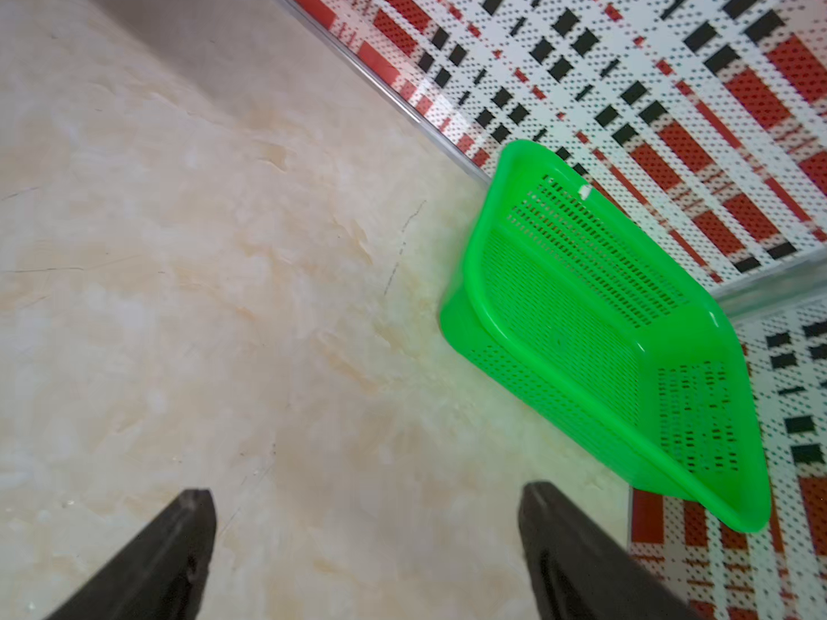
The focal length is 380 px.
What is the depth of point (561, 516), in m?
0.079
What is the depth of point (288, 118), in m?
0.445
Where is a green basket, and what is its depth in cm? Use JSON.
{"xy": [572, 312], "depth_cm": 51.6}
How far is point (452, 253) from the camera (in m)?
0.476
